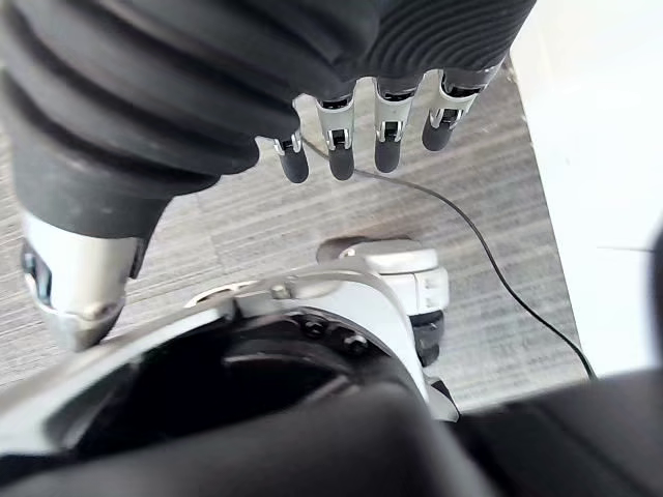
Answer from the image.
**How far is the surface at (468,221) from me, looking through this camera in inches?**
23.8

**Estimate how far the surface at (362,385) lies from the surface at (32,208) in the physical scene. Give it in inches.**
4.3

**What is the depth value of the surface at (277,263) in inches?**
25.0

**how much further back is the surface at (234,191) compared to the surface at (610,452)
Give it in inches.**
23.7

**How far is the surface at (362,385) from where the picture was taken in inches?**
4.2

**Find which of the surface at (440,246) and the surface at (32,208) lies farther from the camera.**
surface at (440,246)

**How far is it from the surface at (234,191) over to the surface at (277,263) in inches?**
6.7

